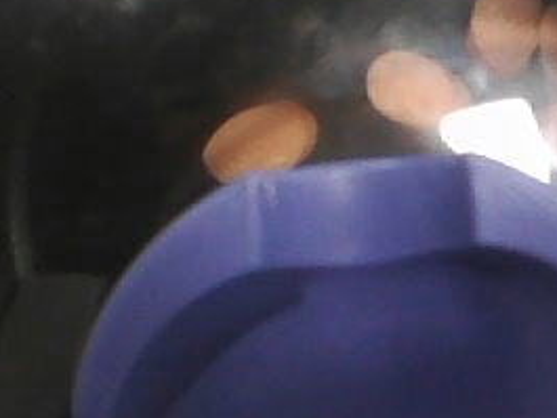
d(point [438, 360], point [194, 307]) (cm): 2
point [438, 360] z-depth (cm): 8
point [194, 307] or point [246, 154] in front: point [194, 307]
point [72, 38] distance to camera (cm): 20
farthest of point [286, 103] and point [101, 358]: point [286, 103]
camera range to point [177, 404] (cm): 8
